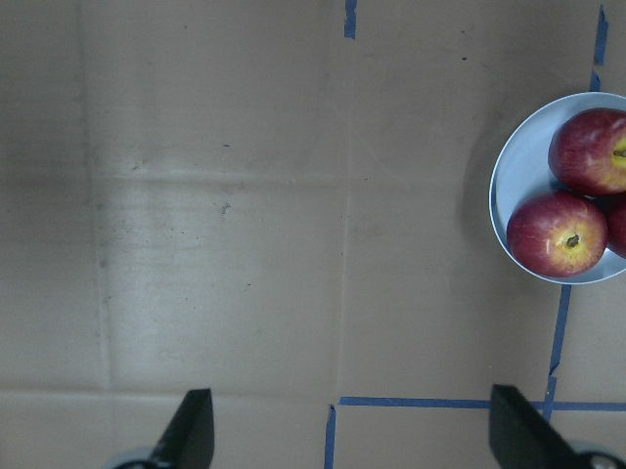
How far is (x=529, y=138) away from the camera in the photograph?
17.09 inches

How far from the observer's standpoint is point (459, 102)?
434mm

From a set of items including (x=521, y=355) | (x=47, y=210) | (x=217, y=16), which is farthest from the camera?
(x=521, y=355)

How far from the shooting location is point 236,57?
42.5 cm

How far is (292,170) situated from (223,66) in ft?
0.383

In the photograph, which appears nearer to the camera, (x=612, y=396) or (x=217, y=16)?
(x=217, y=16)

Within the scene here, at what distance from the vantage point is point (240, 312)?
0.473 meters

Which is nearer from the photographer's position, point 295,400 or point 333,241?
point 333,241

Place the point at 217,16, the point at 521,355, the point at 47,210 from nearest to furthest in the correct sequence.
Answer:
the point at 217,16 → the point at 47,210 → the point at 521,355

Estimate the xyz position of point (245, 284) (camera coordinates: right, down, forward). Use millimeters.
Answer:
(-77, 55, 468)

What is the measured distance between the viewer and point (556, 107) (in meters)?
0.423

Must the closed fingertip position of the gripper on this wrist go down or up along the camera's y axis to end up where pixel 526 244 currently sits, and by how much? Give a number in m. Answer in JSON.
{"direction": "up", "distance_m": 0.048}

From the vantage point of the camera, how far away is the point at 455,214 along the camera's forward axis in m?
0.455

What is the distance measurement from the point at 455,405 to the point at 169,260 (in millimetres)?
345

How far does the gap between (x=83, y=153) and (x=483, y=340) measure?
451 mm

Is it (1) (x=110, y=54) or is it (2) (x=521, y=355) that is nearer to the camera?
(1) (x=110, y=54)

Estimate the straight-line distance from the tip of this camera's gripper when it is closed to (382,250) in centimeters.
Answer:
31.0

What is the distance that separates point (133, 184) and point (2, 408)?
0.977 feet

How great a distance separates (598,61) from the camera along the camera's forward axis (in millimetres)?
428

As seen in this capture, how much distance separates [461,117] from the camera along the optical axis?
437 millimetres

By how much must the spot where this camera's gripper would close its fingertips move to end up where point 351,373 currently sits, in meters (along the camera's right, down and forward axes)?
(0.024, 0.094, 0.328)

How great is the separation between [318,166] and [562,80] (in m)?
0.248

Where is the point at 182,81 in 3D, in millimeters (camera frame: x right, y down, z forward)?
(-130, -142, 429)

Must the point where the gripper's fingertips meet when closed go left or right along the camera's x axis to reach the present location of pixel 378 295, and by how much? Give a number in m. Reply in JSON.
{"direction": "right", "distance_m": 0.051}

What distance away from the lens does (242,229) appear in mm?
457

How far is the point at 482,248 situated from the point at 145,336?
0.364 m

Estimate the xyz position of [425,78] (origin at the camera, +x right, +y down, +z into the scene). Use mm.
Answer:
(102, -145, 430)
